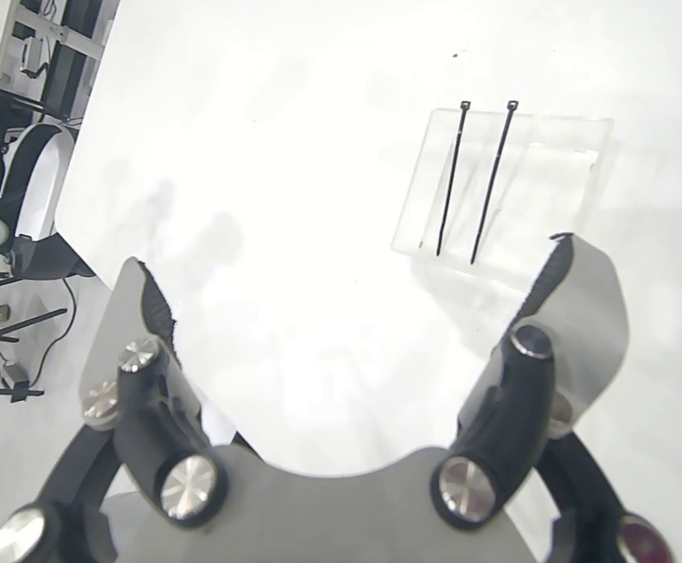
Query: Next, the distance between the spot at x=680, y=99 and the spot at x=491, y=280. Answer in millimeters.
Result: Looks like 138mm.
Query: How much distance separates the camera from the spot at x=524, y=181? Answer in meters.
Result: Somewhere near 0.211m.
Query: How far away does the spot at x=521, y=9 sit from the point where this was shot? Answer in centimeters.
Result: It's roughly 20.5cm from the lens.
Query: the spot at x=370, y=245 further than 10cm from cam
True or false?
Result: true
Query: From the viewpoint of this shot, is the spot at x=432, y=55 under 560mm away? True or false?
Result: true
